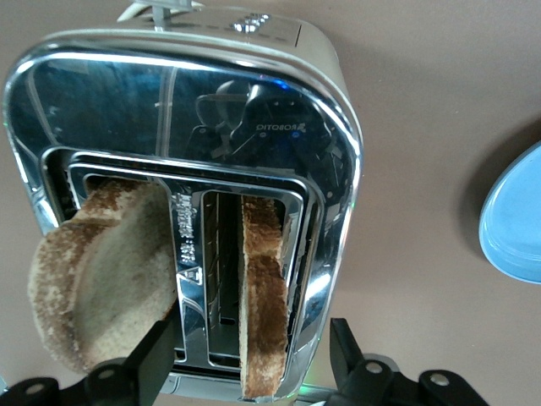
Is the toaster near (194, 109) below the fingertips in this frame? No
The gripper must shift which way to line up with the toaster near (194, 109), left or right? Left
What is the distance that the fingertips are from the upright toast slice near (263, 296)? Roughly 43 mm
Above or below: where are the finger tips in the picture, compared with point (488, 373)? Above
